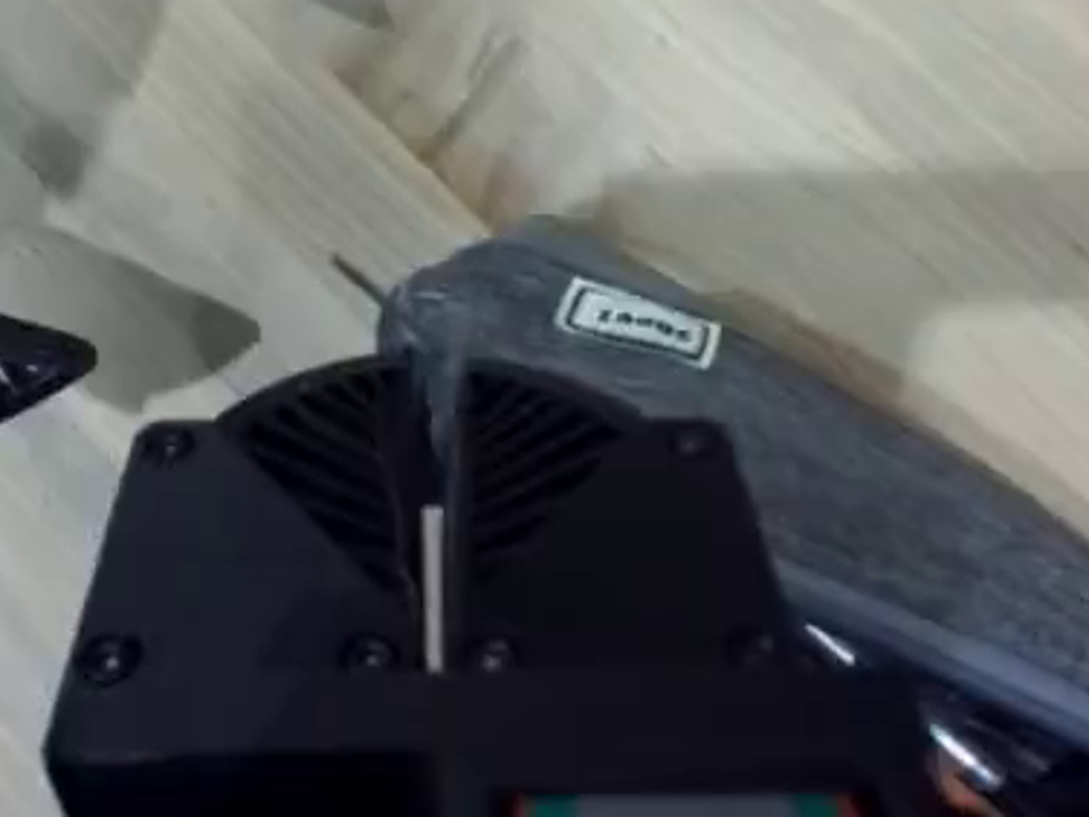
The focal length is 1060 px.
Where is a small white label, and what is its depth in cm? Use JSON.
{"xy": [603, 311], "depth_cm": 24.9}
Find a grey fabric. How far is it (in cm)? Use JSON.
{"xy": [893, 551], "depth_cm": 21.2}
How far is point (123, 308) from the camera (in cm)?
33.7
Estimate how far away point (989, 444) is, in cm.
27.6
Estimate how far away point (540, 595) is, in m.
0.120
